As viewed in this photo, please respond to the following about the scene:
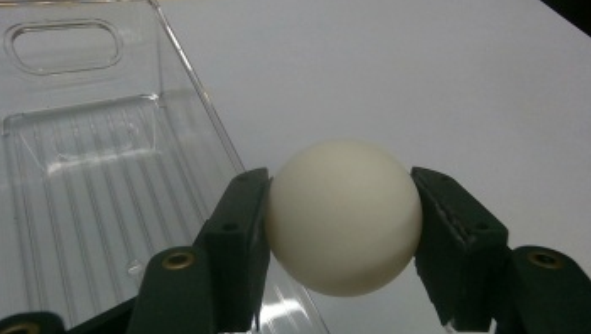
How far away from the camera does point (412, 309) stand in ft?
0.686

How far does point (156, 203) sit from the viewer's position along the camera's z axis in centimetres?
21.5

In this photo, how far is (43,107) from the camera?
235mm

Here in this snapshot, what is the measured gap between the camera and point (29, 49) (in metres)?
0.207

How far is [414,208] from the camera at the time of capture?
0.074 m

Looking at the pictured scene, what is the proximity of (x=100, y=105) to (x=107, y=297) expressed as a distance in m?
0.131

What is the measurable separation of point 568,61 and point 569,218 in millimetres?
254

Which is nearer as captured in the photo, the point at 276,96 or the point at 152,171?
the point at 152,171

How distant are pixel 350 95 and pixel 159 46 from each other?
15.7cm

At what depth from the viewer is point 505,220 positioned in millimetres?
265

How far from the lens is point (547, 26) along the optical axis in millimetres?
480

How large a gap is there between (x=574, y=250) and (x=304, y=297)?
0.690 ft

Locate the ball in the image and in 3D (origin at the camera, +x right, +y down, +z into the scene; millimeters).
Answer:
(343, 216), at (9, 10, 70)

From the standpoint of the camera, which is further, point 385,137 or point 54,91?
point 385,137

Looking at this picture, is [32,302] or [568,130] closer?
[32,302]

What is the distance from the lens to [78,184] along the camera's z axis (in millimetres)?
213

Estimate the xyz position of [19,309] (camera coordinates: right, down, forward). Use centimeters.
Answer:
(-12.8, 6.6, 17.0)

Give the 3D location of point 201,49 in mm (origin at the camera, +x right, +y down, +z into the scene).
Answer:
(-77, -97, 307)
